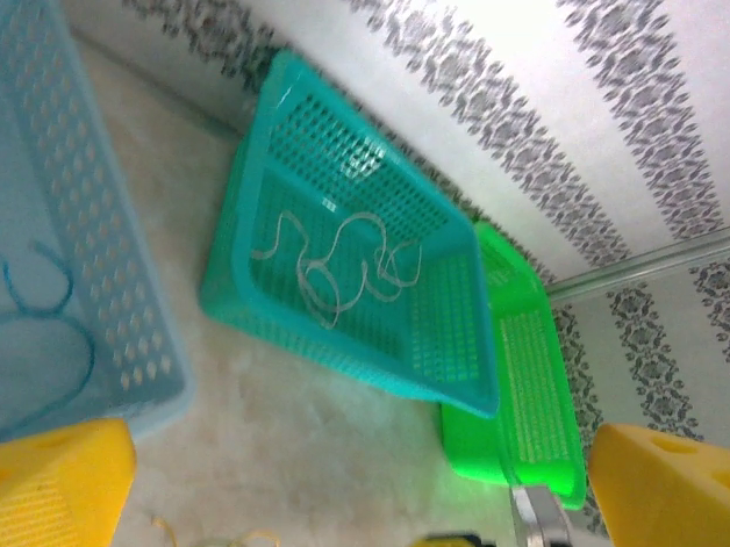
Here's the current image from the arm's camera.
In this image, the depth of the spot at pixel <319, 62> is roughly 43.5 cm.
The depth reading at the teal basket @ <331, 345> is 32.3 cm.
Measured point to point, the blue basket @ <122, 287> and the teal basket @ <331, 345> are 14.0 cm apart.
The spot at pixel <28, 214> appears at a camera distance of 29.1 cm.
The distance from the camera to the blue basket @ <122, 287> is 27.1 cm.
